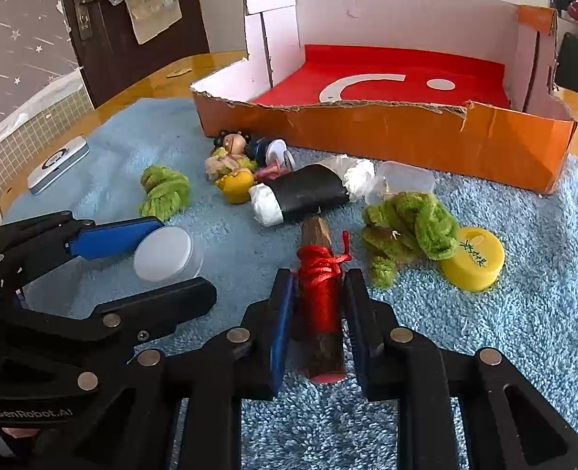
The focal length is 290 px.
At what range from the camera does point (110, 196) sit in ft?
0.73

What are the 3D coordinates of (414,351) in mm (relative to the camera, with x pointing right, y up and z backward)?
(31, -30, -66)

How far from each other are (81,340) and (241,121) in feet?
0.57

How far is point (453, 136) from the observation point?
13.5cm

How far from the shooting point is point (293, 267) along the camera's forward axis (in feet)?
0.45

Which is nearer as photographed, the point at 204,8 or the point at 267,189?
the point at 267,189

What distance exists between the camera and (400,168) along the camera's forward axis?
0.16m

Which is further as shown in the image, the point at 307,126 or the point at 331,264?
the point at 307,126

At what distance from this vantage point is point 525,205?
5.19 inches

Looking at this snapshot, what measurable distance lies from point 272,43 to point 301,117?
0.18 metres

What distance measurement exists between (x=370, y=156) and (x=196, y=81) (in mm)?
153

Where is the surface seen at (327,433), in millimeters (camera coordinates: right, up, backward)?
(11, -71, -87)

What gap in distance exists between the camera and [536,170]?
125 mm

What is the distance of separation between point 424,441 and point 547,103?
0.23 metres

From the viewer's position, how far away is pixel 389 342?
7.1 cm

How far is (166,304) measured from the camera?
104mm

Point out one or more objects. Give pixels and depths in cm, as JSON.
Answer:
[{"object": "red-corded wooden stick", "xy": [320, 295], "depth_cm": 10.6}]

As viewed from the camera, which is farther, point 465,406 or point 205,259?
point 205,259
